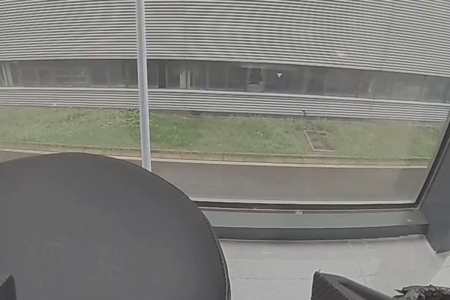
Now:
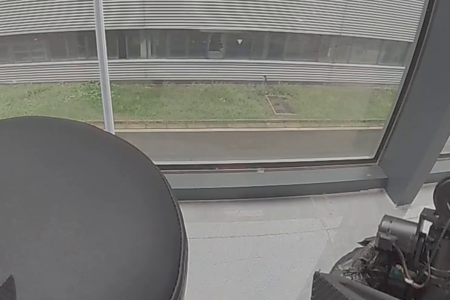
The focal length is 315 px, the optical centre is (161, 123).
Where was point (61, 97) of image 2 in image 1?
[99, 124]
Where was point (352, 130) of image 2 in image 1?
[393, 169]
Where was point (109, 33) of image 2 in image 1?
[151, 62]
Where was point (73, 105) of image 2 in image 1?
[111, 132]
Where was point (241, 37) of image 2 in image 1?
[282, 71]
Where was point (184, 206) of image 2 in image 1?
[224, 245]
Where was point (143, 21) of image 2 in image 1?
[184, 51]
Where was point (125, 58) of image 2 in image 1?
[165, 88]
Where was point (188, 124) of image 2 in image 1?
[225, 158]
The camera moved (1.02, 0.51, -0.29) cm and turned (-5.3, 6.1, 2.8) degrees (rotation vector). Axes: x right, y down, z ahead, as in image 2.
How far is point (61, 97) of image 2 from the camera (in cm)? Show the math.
In image 1: (99, 124)
Lens distortion: small
With the camera's turn undone = (99, 124) rotated by (5.3, -6.1, -2.8) degrees = (62, 98)
Shift in x = 62 - 61 = 1 px, too small to triangulate
Depth by eye ≈ 77.1 cm
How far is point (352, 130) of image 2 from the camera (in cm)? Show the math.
In image 1: (393, 169)
Lens distortion: too large to triangulate
Depth by eye ≈ 83.6 cm
